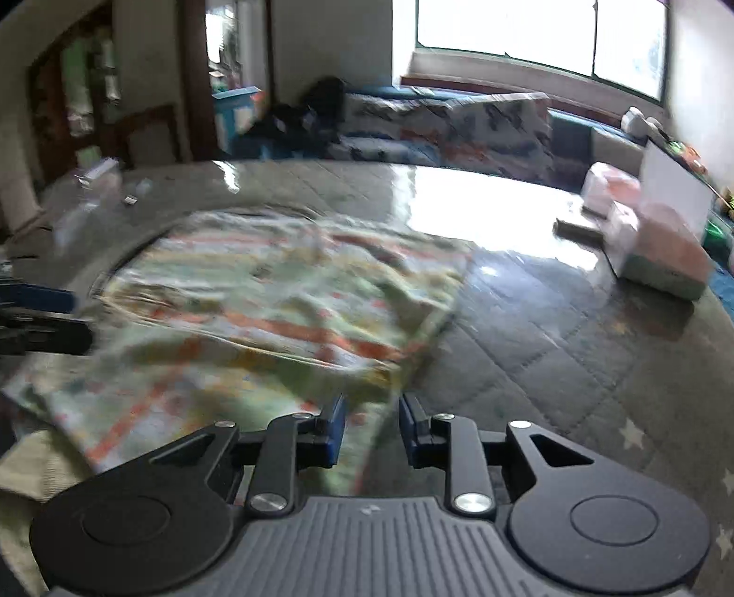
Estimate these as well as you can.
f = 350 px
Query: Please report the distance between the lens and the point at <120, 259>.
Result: 0.33 meters.
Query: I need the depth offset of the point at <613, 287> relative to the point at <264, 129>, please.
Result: -1.13 meters.
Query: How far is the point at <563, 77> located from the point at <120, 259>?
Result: 2.78 meters.
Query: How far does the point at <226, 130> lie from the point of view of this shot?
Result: 2.95 meters.
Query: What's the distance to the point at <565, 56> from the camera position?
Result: 1.85 meters.
